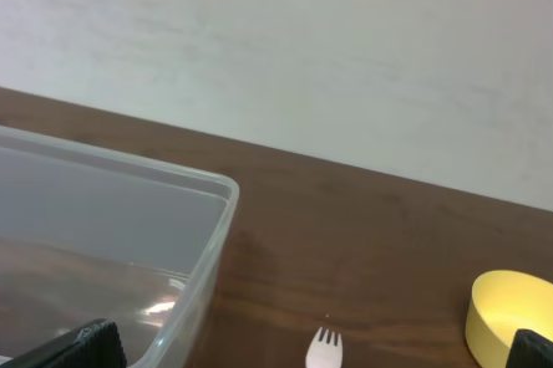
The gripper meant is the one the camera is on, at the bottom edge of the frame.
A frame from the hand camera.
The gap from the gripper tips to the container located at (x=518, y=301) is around 0.334 m.
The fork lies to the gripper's right.
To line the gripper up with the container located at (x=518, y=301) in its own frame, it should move 0.189 m right and 0.155 m down.
